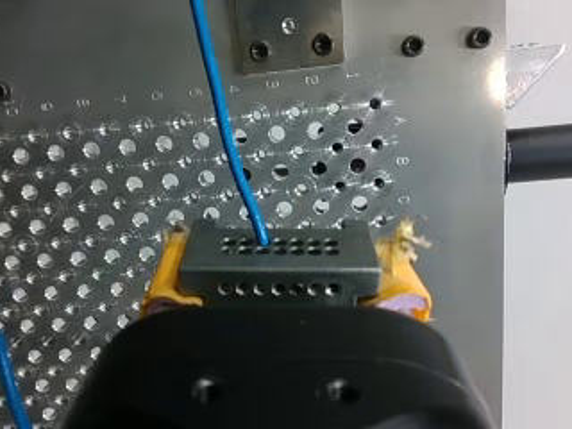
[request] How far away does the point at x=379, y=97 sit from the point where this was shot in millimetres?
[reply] 269
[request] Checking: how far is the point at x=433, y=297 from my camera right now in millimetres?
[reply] 294
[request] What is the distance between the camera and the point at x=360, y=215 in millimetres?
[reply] 286
